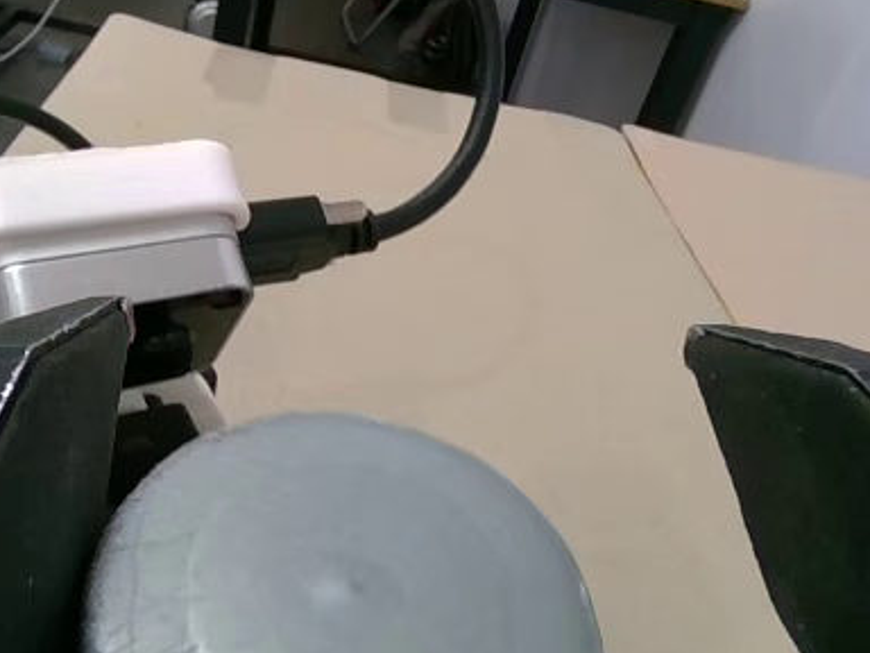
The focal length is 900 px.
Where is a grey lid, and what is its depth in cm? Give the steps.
Location: (340, 590)
Endpoints: (101, 550), (600, 631)
Apparent size = sqrt((600 - 101)**2 + (631 - 550)**2) = 506 px
Physical size ~ 4.4 cm
Distance from the camera = focal length * physical size / apparent size = 900 * 4.4 / 506 = 7.8 cm
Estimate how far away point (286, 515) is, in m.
0.081
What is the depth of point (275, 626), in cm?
7.1
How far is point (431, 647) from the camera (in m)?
0.073
